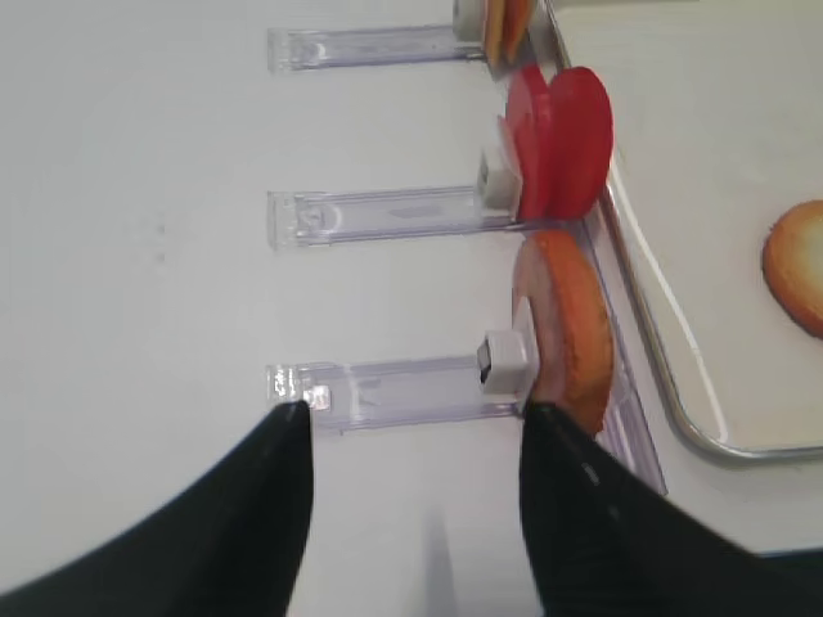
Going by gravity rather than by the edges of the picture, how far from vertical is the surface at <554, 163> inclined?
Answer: approximately 40 degrees
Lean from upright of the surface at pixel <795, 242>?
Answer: approximately 64 degrees
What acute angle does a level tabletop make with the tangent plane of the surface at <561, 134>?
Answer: approximately 25 degrees
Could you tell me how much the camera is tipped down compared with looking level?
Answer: approximately 62 degrees
